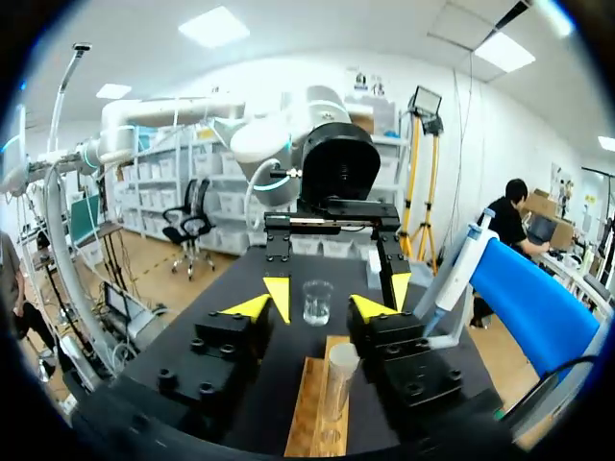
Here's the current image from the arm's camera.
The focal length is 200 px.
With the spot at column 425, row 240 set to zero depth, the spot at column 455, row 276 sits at -162 cm.
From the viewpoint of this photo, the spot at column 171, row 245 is 242 cm away.
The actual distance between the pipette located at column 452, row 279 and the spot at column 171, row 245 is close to 313 cm.
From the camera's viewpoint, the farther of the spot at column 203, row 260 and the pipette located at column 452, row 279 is the spot at column 203, row 260.
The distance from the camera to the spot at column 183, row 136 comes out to 201 cm.
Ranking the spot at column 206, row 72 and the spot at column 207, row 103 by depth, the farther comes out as the spot at column 206, row 72.
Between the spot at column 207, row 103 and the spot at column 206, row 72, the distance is 286 cm.
